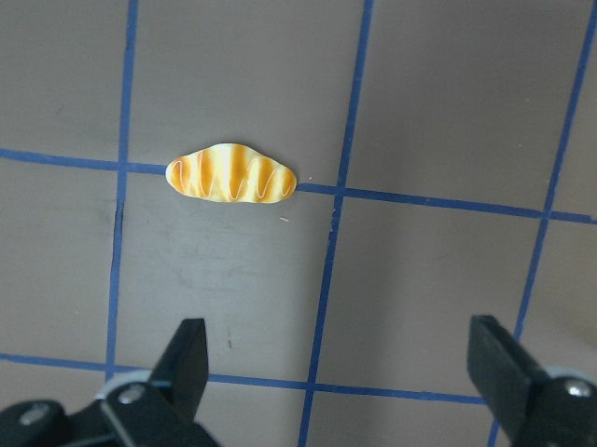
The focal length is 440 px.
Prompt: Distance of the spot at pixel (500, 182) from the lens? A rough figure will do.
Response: about 48 centimeters

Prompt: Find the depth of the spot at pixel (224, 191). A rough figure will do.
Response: about 44 centimeters

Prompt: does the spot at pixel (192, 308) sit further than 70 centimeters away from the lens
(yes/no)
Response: no

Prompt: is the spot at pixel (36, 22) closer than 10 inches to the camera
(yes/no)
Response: no

